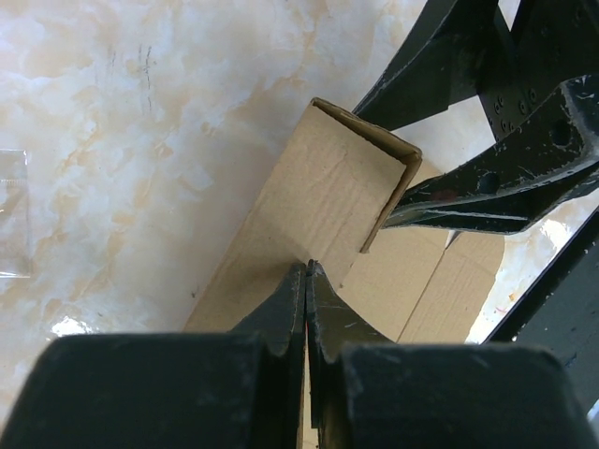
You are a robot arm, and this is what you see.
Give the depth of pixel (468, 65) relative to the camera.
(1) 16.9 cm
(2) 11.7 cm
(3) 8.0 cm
1

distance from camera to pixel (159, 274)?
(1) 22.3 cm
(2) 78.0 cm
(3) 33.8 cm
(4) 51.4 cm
1

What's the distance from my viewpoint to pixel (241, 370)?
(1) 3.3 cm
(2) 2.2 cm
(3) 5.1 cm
1

